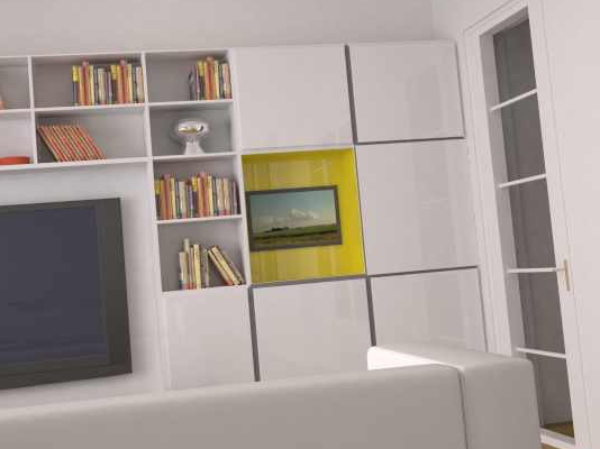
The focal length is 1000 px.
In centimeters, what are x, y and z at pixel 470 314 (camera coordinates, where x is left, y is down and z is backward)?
(-108, 57, -633)

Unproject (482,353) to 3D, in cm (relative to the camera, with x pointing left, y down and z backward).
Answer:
(-46, 32, -254)

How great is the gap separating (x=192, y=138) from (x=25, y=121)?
104cm

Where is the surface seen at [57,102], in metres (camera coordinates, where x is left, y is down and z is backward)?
(1.50, -0.76, -6.16)

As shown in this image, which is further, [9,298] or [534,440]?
[9,298]

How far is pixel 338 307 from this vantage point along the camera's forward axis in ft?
20.2

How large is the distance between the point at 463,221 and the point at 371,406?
4.23m

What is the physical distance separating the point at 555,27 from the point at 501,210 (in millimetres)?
1313

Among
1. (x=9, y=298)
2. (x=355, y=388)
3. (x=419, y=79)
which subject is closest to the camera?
(x=355, y=388)

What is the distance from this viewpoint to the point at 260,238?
251 inches

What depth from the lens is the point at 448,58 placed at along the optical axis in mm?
6401

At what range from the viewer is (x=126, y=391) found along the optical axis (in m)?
6.16

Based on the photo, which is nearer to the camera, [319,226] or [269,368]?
[269,368]

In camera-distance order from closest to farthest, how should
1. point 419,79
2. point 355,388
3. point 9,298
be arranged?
point 355,388 < point 9,298 < point 419,79

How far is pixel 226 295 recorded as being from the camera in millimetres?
6012

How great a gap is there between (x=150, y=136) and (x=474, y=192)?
6.81 feet

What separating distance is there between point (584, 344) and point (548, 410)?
1.27 m

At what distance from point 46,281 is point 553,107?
10.2 feet

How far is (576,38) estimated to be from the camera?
490 cm

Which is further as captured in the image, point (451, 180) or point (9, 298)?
point (451, 180)

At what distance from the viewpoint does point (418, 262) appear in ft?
20.6

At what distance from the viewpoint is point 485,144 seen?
608cm

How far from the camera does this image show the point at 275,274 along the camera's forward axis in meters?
6.39
